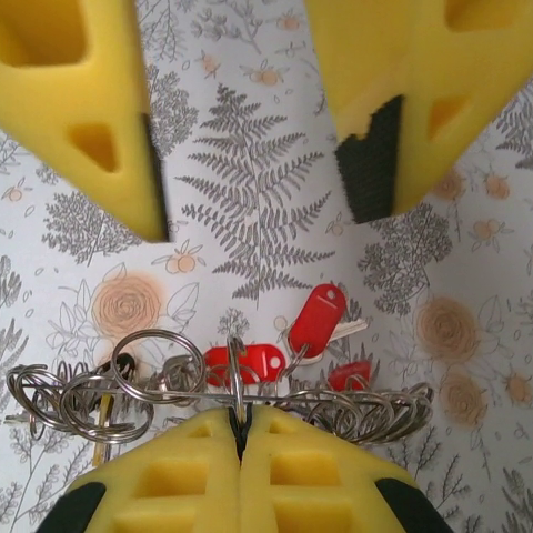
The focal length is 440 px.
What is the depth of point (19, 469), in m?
0.219
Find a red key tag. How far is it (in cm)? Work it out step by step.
Position in the image: (322, 311)
Edge pixels: (300, 312), (334, 330)
Span in the image = √((334 - 300)² + (330 - 312)²) = 38 px
Real span ≈ 2.2 cm
Distance = focal length · real span / span in the image = 440 · 2.2 / 38 = 25.5 cm
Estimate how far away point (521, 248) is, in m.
0.292
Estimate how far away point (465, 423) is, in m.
0.250
